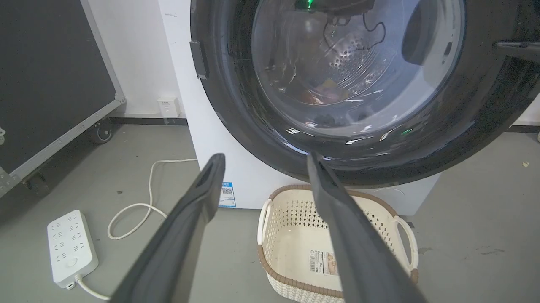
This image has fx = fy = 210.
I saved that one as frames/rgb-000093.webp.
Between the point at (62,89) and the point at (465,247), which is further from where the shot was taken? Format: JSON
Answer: {"value": "point at (62,89)"}
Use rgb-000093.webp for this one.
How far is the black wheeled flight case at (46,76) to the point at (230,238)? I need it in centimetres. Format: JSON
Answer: {"value_cm": 86.4}
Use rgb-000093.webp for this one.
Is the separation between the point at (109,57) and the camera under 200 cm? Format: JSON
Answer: {"value": true}
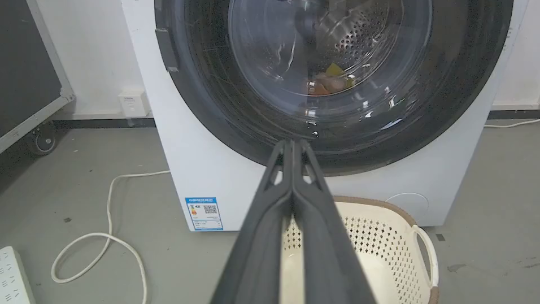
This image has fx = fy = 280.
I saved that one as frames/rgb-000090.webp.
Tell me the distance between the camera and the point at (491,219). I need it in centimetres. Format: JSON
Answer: {"value_cm": 68.3}
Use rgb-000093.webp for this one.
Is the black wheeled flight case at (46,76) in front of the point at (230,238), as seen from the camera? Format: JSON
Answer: {"value": false}
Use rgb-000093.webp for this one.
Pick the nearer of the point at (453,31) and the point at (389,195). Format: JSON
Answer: {"value": "point at (453,31)"}
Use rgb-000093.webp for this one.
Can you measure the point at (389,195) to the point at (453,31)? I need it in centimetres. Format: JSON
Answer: {"value_cm": 40.0}
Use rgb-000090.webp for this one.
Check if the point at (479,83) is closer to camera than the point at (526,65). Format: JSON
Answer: {"value": true}
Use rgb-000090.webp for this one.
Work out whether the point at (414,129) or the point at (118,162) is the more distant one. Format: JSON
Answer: {"value": "point at (118,162)"}
